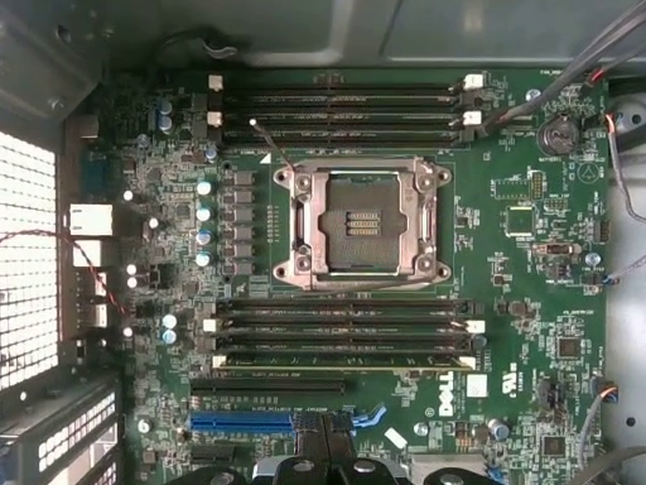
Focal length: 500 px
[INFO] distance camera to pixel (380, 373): 11.6 in
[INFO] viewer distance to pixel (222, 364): 10.8 in
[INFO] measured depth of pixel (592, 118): 11.8 in
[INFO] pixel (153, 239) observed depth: 11.5 in
